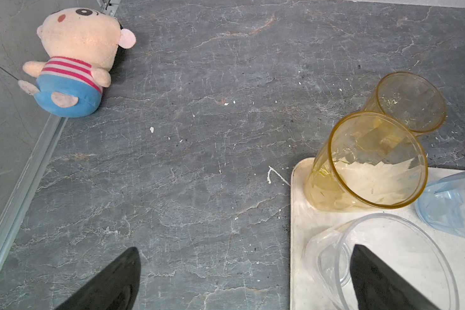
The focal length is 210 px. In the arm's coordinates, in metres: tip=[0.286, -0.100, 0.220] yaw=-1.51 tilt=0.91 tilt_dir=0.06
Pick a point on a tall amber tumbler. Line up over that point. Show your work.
Tall amber tumbler: pixel (396, 89)
Going straight down, the gripper lands at: (243, 254)
Gap right in the image ≈ 0.209 m
Gap up in the image ≈ 0.188 m
Image right, in the arm's axes = (cos(yaw), sin(yaw)) = (cos(-1.51), sin(-1.51)) = (0.061, -0.998)
Image up, in the arm's axes = (-sin(yaw), cos(yaw)) = (0.998, 0.061)
Move = gap right × image right + gap up × image up = 0.209 × (0.061, -0.998) + 0.188 × (0.998, 0.061) = (0.200, -0.197) m
Target = tip + move = (0.286, -0.100) + (0.200, -0.197) = (0.486, -0.297) m
Length of the move = √(0.200² + (-0.197)²) = 0.281 m
Lined up to begin with (within 0.02 m)? 0.281 ≥ 0.02, so no
